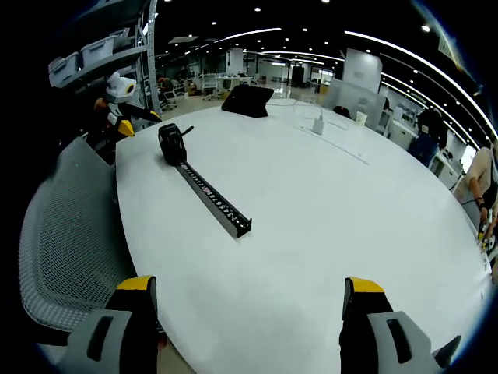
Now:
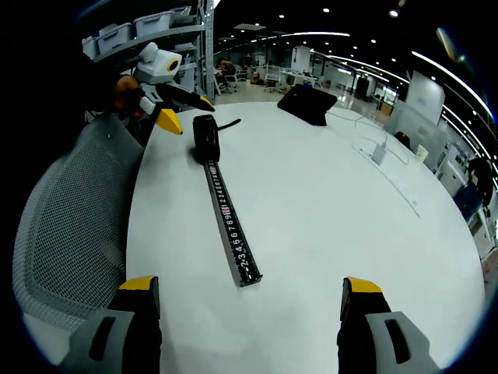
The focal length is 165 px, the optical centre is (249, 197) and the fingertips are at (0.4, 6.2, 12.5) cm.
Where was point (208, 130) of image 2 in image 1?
[173, 136]
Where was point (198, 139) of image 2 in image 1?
[164, 146]
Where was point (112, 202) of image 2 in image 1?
[100, 212]
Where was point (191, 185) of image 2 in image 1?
[169, 182]
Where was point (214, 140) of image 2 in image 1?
[180, 143]
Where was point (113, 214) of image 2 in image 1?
[103, 222]
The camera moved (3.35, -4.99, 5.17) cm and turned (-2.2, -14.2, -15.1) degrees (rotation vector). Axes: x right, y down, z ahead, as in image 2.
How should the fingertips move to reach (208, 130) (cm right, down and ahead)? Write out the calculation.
In image 1: (173, 136)
Lens distortion: too large to triangulate
Depth ≈ 28.3 cm
Right of the camera ≈ -7.8 cm
Down from the camera ≈ -12.4 cm
From the fingertips = (right, down, depth) - fingertips = (-7.8, -12.4, 28.3) - (0.4, 6.2, 12.5) = (-8.2, -18.6, 15.8) cm
Between the fingers? no
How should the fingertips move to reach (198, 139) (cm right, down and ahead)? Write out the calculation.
In image 1: (164, 146)
Lens distortion: too large to triangulate
Depth ≈ 29.7 cm
Right of the camera ≈ -10.1 cm
Down from the camera ≈ -11.1 cm
From the fingertips = (right, down, depth) - fingertips = (-10.1, -11.1, 29.7) - (0.4, 6.2, 12.5) = (-10.5, -17.3, 17.2) cm
Between the fingers? no
